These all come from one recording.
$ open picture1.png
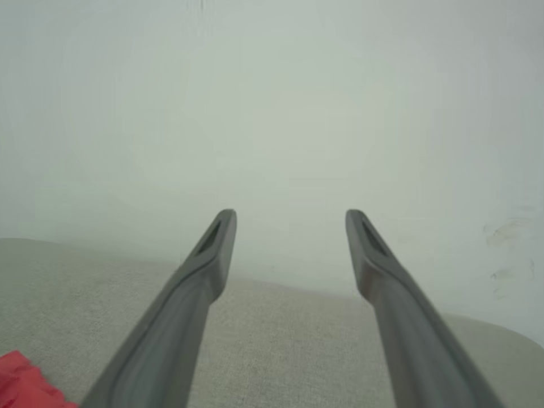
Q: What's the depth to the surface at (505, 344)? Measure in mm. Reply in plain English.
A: Measured from the camera, the surface at (505, 344) is 376 mm away.
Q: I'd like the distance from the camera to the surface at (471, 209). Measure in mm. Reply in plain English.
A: The camera's distance to the surface at (471, 209) comes out to 508 mm.
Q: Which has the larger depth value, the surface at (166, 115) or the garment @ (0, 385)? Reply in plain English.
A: Of the surface at (166, 115) and the garment @ (0, 385), the camera is farther from the surface at (166, 115).
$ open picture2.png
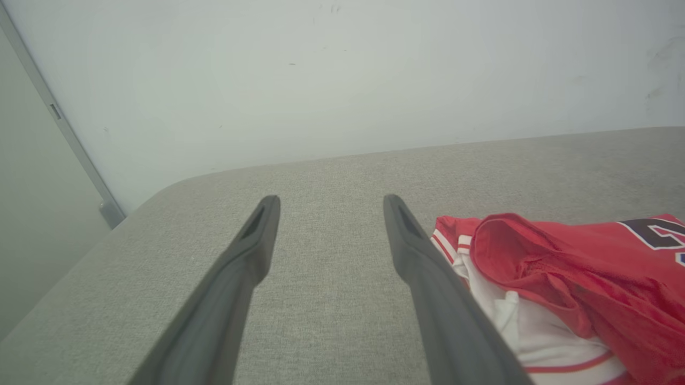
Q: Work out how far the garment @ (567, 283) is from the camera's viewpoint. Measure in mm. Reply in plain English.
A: The camera is separated from the garment @ (567, 283) by 152 mm.
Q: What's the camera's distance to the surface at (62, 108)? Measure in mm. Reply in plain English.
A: The estimated depth of the surface at (62, 108) from the camera is 630 mm.
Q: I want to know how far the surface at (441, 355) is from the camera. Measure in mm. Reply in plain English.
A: The depth of the surface at (441, 355) is 57 mm.
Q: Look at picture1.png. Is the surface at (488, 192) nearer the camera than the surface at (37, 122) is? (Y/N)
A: Y
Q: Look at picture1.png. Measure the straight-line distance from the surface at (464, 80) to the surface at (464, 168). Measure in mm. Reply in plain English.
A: The segment joining the surface at (464, 80) and the surface at (464, 168) has a length of 157 mm.
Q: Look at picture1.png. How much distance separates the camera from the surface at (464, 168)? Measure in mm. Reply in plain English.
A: The distance between the lens and the surface at (464, 168) is 494 mm.
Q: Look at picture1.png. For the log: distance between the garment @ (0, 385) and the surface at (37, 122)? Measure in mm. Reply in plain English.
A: The straight-line distance between the garment @ (0, 385) and the surface at (37, 122) is 718 mm.
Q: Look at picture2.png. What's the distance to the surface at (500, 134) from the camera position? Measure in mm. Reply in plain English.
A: Seen from the camera, the surface at (500, 134) lies at a depth of 643 mm.
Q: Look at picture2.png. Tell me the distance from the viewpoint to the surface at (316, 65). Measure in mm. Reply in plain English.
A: Judging by eye, the surface at (316, 65) is 574 mm from the camera.
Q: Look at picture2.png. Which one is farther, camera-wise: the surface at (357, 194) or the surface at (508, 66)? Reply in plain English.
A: Of the surface at (357, 194) and the surface at (508, 66), the one farther from the camera is the surface at (508, 66).
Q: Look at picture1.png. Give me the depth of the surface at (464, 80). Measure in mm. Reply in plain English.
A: The surface at (464, 80) sits 462 mm from the camera.
